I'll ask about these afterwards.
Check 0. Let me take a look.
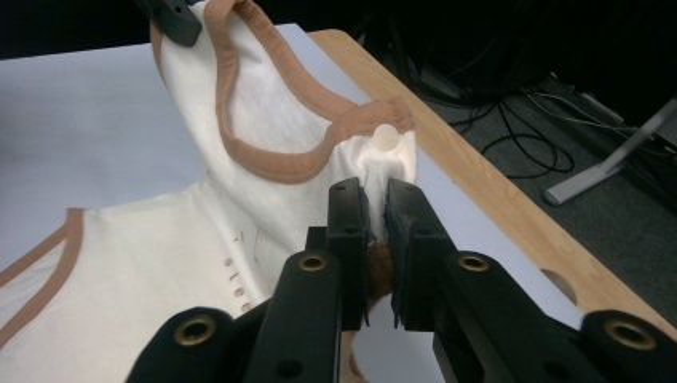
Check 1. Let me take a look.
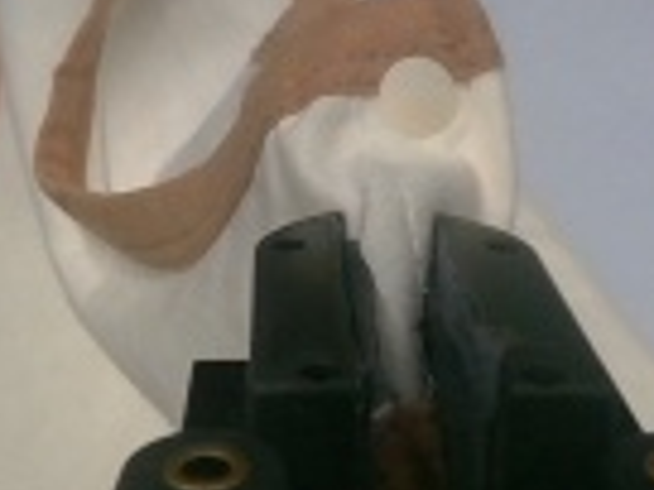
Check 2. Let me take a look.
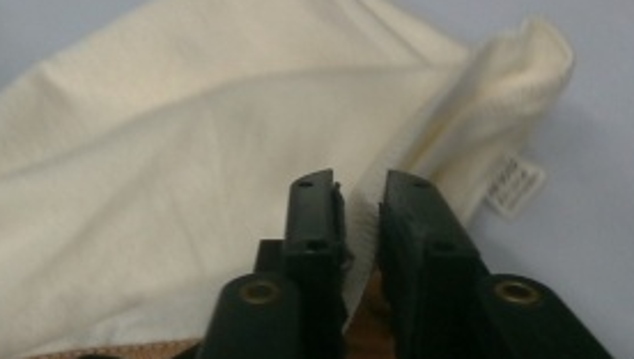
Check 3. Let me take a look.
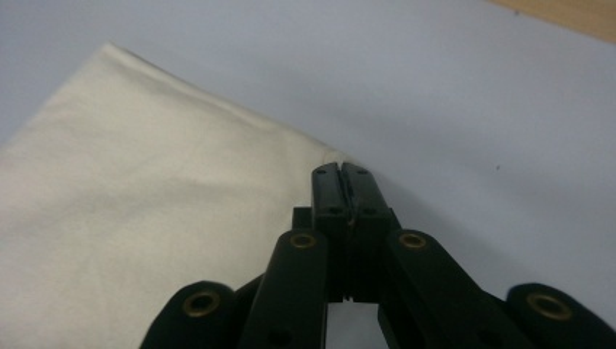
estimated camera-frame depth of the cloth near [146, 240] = 5.1 inches
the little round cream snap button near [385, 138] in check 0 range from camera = 4.8 inches
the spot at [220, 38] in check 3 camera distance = 6.6 inches
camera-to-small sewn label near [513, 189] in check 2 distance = 5.7 inches
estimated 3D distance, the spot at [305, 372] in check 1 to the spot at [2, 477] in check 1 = 6.2 inches
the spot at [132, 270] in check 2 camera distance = 4.5 inches
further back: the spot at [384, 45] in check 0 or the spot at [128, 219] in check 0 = the spot at [384, 45] in check 0
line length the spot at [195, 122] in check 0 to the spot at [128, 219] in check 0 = 6.6 inches
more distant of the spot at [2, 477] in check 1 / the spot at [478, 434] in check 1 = the spot at [2, 477] in check 1
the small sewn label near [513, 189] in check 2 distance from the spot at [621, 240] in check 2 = 1.3 inches
